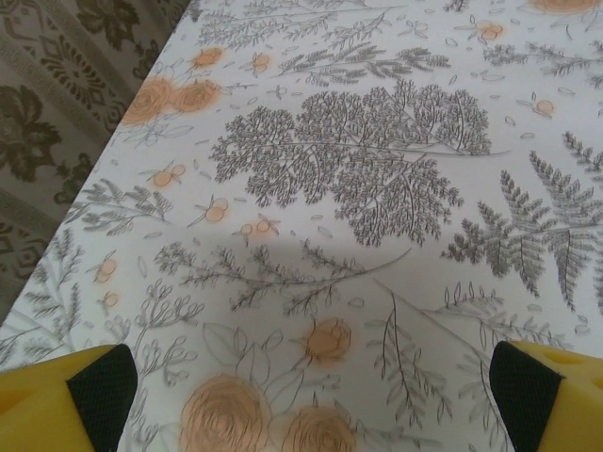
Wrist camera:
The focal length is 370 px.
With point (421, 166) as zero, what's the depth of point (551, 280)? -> -0.038 m
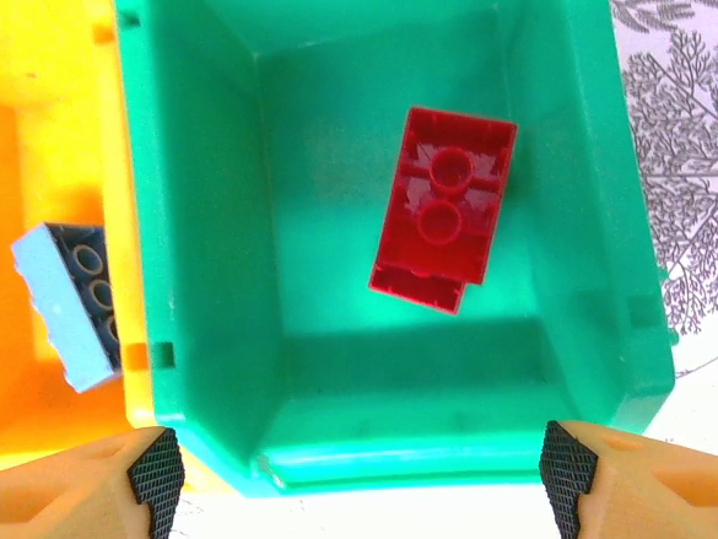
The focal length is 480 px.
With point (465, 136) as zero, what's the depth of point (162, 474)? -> -0.054 m
